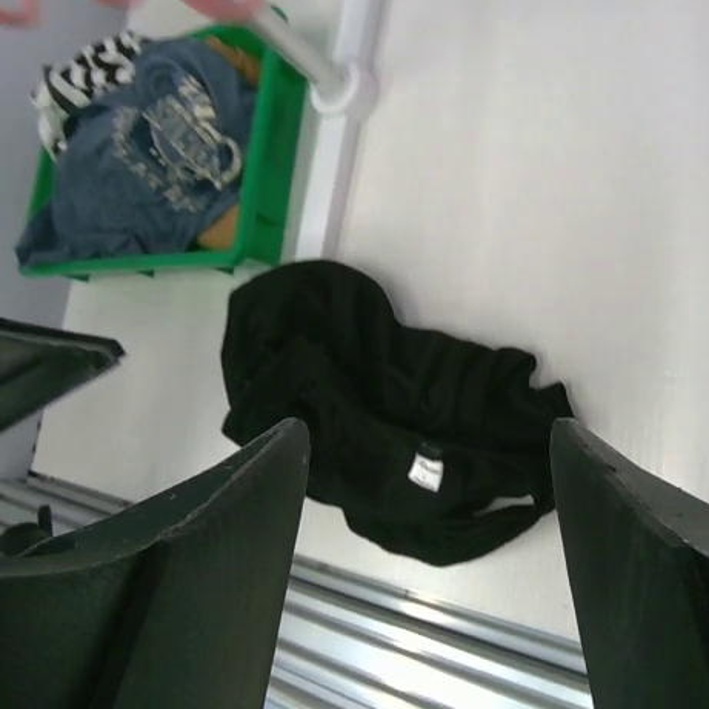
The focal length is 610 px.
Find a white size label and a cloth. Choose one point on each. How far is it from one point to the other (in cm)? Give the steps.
White size label: at (428, 471), depth ~ 38.2 cm
Cloth: at (431, 423), depth ~ 40.0 cm
Offset across the image ~ 2.8 cm
Depth offset = 40.0 - 38.2 = 1.8 cm
Distance = sqrt(offset across the image**2 + depth offset**2) = sqrt(2.8**2 + 1.8**2) = 3.3 cm
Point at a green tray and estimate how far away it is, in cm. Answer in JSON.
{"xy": [266, 182], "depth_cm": 54.2}
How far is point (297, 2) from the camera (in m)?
0.624
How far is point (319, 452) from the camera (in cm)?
46.1
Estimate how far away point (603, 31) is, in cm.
44.5
